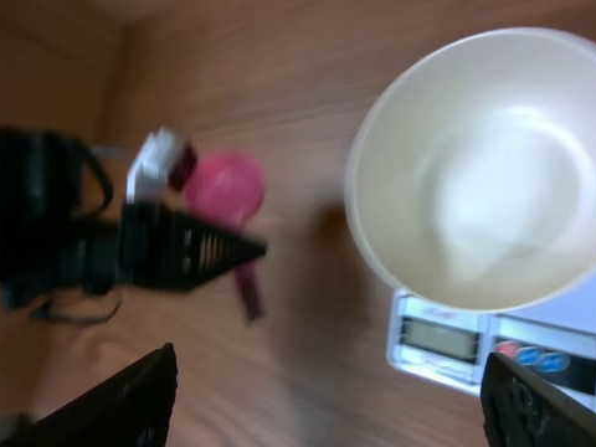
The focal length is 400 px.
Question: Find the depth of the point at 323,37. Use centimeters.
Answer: Close to 47.1 centimeters.

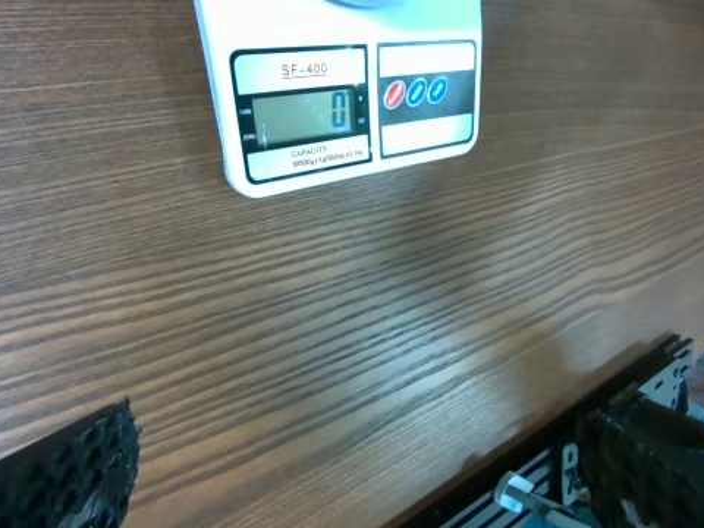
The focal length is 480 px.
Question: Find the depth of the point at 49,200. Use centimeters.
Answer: Close to 18.7 centimeters.

